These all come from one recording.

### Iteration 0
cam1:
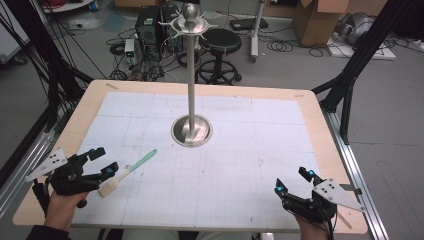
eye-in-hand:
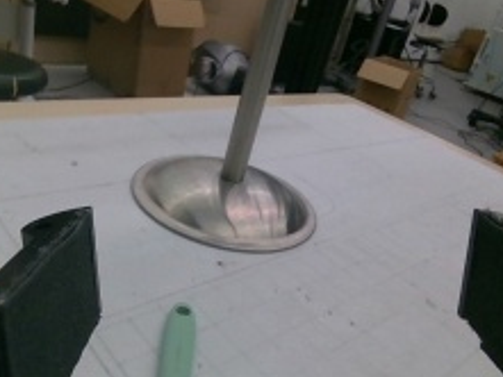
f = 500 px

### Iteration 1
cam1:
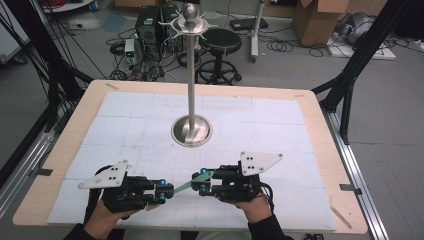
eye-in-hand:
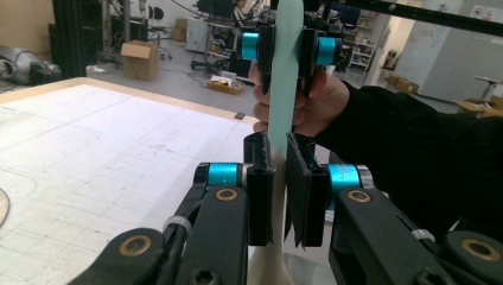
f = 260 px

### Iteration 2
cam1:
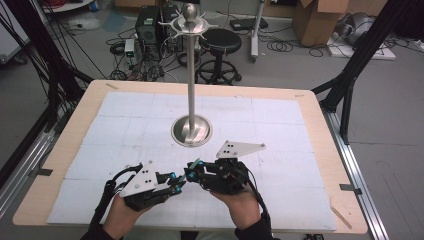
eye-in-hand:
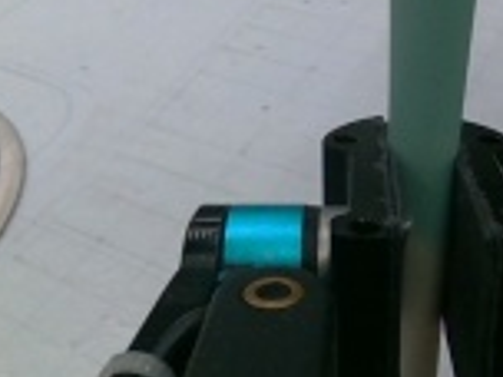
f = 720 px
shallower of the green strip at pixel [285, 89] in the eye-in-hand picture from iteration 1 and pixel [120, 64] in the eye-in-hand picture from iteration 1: the green strip at pixel [285, 89] in the eye-in-hand picture from iteration 1
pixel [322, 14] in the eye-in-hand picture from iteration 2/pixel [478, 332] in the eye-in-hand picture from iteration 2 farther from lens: pixel [322, 14] in the eye-in-hand picture from iteration 2
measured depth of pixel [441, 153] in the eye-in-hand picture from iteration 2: 0.093 m
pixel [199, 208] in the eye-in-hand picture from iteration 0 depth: 0.364 m
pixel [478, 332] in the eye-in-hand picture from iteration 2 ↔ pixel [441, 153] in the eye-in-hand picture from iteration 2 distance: 0.024 m
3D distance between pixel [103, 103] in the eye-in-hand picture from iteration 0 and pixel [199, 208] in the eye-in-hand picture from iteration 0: 0.225 m
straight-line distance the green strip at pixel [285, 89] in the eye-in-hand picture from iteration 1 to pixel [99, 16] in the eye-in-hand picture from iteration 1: 3.902 m
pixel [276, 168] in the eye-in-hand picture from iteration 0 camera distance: 0.481 m
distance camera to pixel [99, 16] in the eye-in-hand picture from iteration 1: 3.154 m
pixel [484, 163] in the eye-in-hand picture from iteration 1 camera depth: 0.281 m
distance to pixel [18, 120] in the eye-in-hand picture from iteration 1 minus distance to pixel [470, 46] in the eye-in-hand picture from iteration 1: -3.705 m
